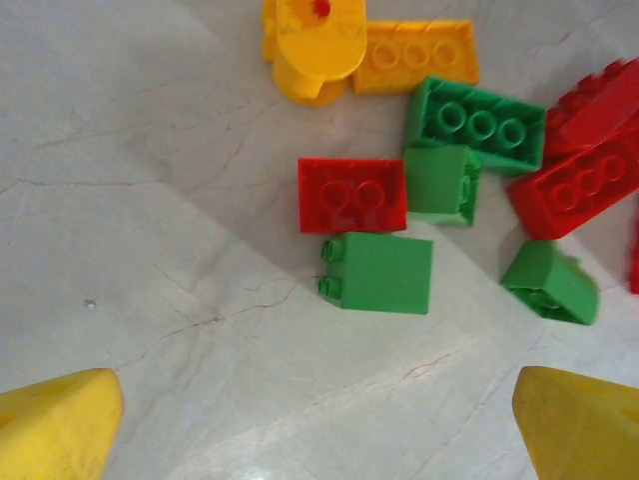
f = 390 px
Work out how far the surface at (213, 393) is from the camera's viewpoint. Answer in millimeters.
177 millimeters
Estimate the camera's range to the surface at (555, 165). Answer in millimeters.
190 millimeters
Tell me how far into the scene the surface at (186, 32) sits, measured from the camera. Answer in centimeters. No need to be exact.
18 centimeters
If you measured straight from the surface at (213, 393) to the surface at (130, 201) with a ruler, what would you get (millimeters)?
94 millimeters
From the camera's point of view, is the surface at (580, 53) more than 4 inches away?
yes
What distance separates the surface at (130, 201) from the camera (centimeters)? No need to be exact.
17 centimeters
